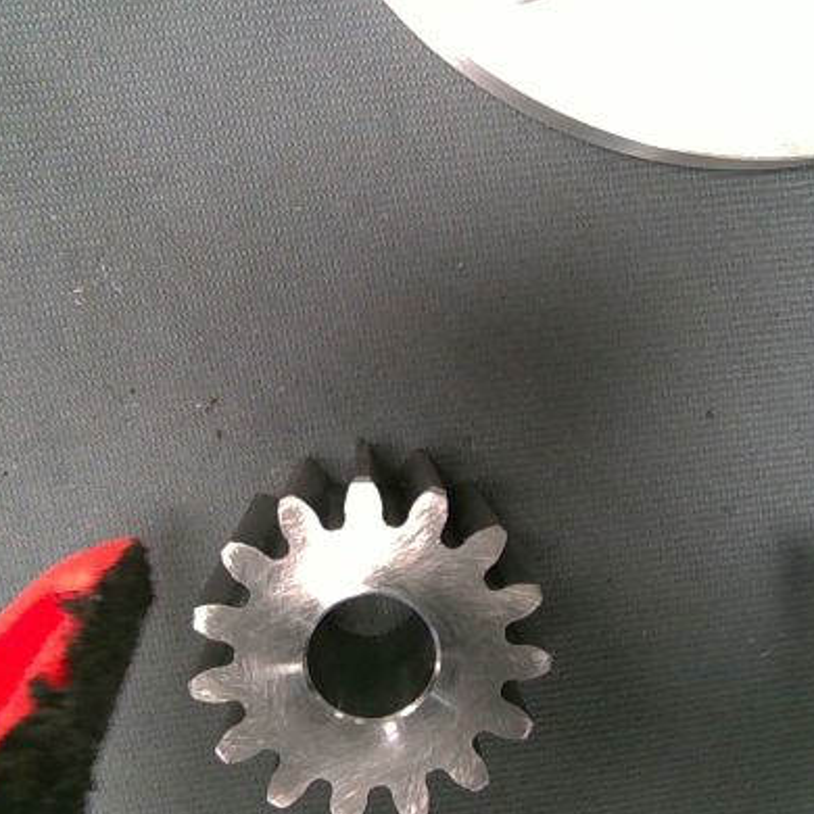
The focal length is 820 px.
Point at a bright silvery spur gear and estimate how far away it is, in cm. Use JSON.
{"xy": [368, 673], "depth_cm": 10.1}
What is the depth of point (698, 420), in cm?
11.8
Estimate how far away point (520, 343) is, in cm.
11.5
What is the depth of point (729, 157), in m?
0.110
